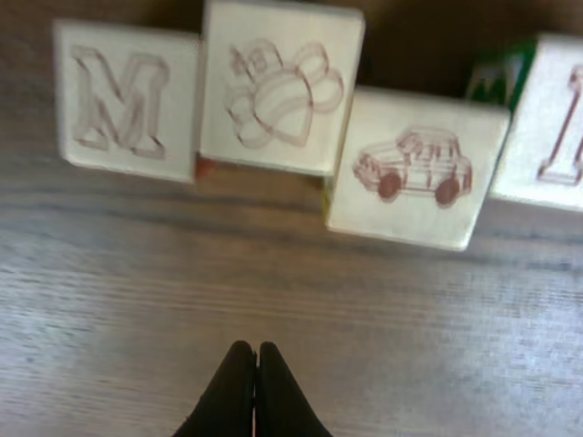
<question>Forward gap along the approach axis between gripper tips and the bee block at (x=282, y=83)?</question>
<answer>Roughly 1 centimetre.</answer>
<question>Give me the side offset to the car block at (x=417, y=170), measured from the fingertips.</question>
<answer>Right: 3 centimetres.</answer>
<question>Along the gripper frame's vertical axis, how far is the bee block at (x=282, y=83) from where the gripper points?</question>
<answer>It's 6 centimetres up in the gripper's frame.</answer>
